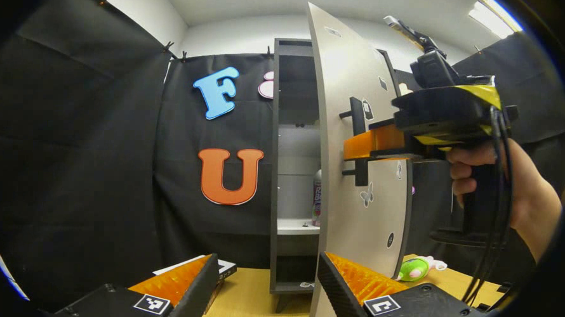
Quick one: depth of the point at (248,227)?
~822 millimeters.
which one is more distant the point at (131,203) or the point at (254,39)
The point at (254,39).
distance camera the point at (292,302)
~499 millimeters.
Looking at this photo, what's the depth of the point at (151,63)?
~803 millimeters.
